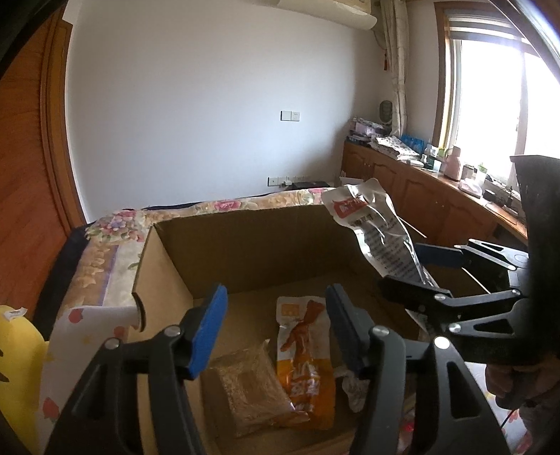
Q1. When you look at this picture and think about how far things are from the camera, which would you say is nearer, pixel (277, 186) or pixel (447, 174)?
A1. Pixel (447, 174).

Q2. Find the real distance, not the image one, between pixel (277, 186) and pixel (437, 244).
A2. Looks like 1.44 m.

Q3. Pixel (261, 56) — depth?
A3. It's 1.35 m away.

